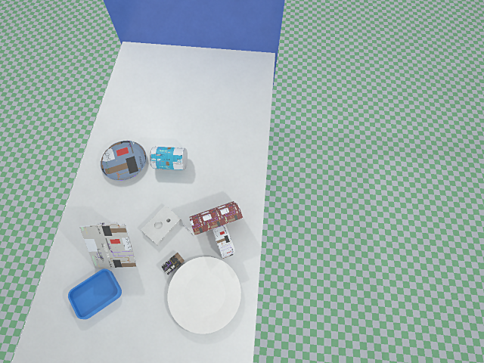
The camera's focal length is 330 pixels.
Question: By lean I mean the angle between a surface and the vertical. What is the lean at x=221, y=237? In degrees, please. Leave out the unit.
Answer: 90

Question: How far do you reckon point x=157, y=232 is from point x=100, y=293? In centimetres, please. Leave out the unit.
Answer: 22.9

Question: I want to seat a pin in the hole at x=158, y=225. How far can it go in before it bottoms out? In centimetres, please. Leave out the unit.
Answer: 0.8

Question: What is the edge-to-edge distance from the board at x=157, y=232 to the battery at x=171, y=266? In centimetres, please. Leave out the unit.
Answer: 6.1

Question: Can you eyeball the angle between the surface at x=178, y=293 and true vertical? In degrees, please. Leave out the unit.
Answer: 70

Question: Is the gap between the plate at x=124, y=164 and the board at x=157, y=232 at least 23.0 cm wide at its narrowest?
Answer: No

